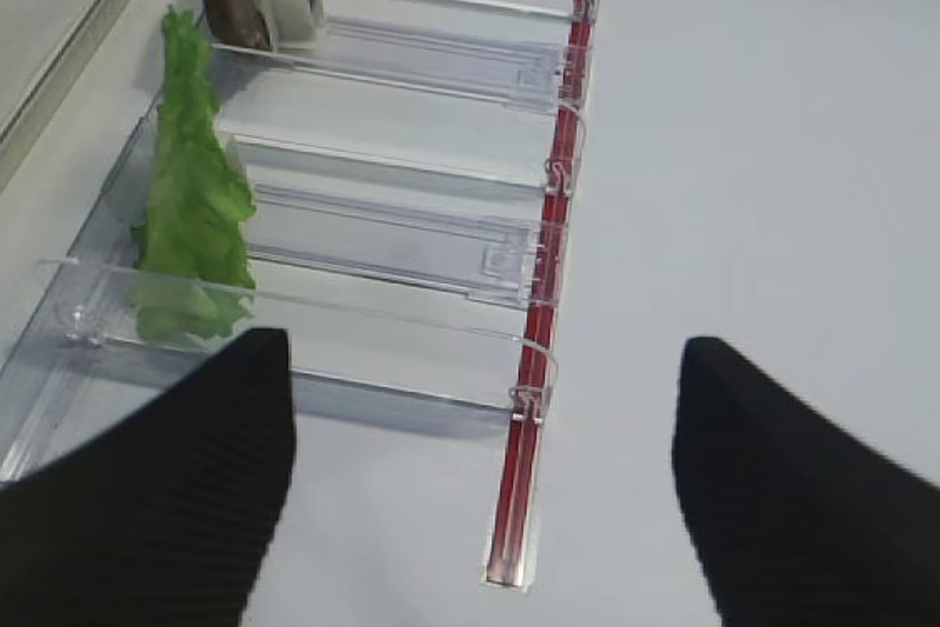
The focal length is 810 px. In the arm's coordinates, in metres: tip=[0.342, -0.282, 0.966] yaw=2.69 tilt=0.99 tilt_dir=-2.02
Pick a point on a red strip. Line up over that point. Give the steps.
Red strip: pixel (522, 444)
Spot straight below the gripper: (493, 591)
Gap right in the picture: about 0.010 m
Gap up in the picture: about 0.047 m
Picture right, in the arm's axes = (cos(yaw), sin(yaw)) = (cos(2.69), sin(2.69)) = (-0.900, 0.436)
Picture up, in the arm's axes = (-sin(yaw), cos(yaw)) = (-0.436, -0.900)
Move = gap right * picture right + gap up * picture up = 0.010 * (-0.900, 0.436) + 0.047 * (-0.436, -0.900) = (-0.029, -0.038) m
New position = tip + move = (0.342, -0.282) + (-0.029, -0.038) = (0.313, -0.320) m
Length of the move = sqrt((-0.029)^2 + (-0.038)^2) = 0.048 m
Lined up before moving (within 0.02 m)? 0.048 >= 0.02, so no
